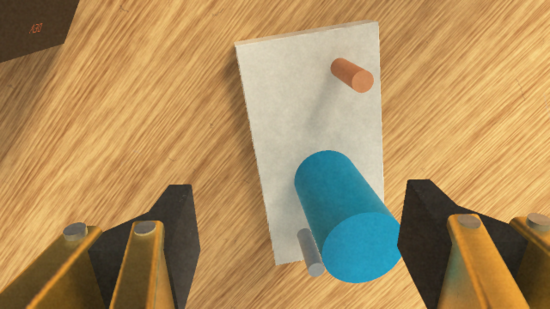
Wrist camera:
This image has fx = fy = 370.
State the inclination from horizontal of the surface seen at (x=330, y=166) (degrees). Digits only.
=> 90
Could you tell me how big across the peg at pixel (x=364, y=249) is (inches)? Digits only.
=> 1.3
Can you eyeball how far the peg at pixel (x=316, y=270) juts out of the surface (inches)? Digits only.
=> 1.2
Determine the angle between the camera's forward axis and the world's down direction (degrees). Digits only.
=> 24
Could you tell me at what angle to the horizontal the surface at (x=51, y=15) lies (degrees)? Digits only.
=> 90
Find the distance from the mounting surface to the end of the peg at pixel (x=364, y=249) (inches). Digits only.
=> 2.4
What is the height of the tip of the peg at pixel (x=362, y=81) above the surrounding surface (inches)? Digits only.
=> 1.2
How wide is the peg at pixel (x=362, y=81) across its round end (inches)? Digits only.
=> 0.4
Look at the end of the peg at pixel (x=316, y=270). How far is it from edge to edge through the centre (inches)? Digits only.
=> 0.3
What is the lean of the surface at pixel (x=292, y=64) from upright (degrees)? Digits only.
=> 90
